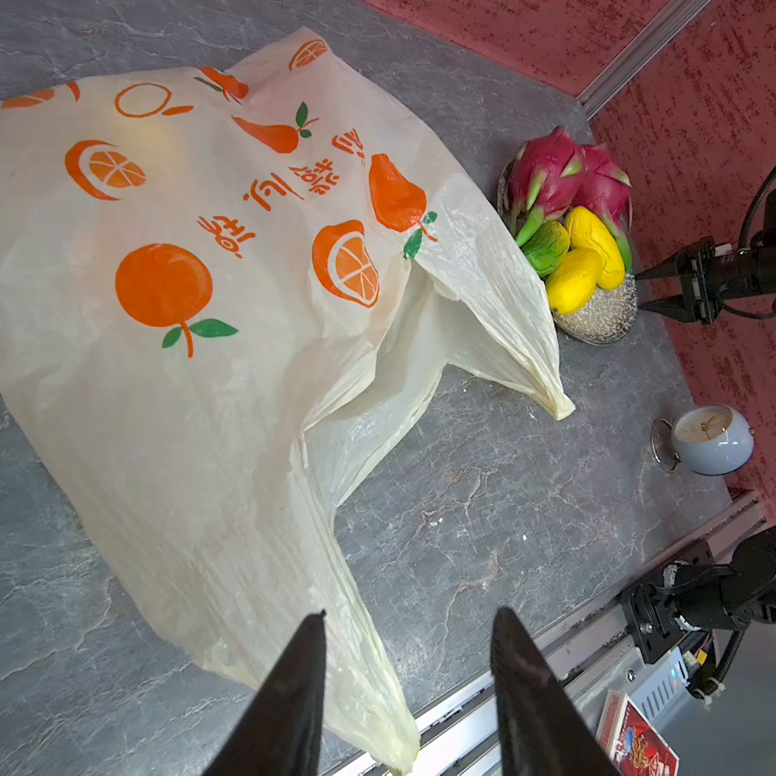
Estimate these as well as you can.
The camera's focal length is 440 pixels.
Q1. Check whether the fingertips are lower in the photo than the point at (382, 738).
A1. no

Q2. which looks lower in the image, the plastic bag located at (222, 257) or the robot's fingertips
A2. the robot's fingertips

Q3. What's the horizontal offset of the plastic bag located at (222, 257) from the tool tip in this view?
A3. 9.3 centimetres to the left

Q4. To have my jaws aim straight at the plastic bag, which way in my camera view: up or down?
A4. up

